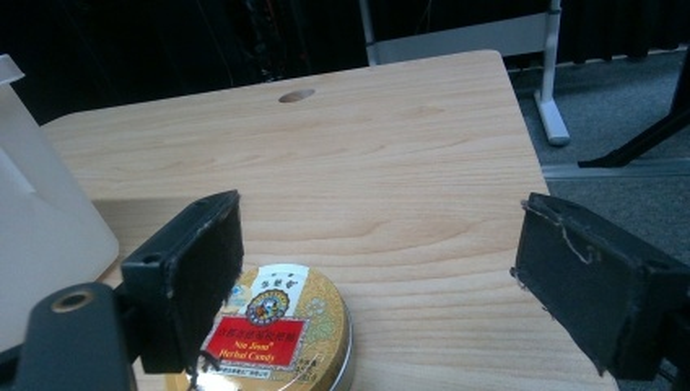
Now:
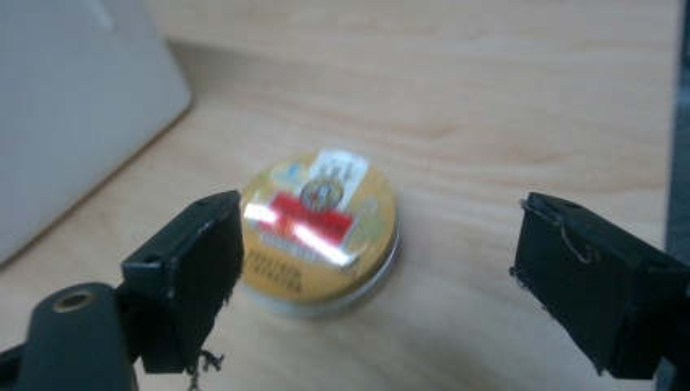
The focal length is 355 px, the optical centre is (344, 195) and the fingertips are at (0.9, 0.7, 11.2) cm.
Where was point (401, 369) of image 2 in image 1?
out of view
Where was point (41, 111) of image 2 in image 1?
out of view
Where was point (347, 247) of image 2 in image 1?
[302, 352]
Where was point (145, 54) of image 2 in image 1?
[70, 214]
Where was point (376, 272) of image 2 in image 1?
[338, 373]
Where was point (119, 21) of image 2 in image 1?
[40, 190]
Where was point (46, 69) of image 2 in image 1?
out of view
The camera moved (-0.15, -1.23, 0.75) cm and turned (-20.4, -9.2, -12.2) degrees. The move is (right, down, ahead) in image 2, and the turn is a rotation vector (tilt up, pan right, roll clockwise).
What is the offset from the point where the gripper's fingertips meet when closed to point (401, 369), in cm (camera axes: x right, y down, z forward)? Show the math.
Match in image 1: out of view, so can't triangulate
Estimated depth ≈ 12.2 cm
Right of the camera = (x - centre x) * depth / focal length = (401 - 344) * 12.2 / 355 = 2.0 cm
Down from the camera = (y - centre y) * depth / focal length = (369 - 195) * 12.2 / 355 = 6.0 cm
From the fingertips = (right, down, depth) - fingertips = (2.0, 6.0, 12.2) - (0.9, 0.7, 11.2) = (1.1, 5.3, 1.0) cm
Between the fingers? no
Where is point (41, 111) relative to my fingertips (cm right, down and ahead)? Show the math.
Match in image 1: out of view, so can't triangulate
Estimated depth ≈ 16.9 cm
Right of the camera ≈ -14.6 cm
Down from the camera ≈ -4.0 cm
From the fingertips = (right, down, depth) - fingertips = (-14.6, -4.0, 16.9) - (0.9, 0.7, 11.2) = (-15.5, -4.7, 5.7) cm
Between the fingers? no
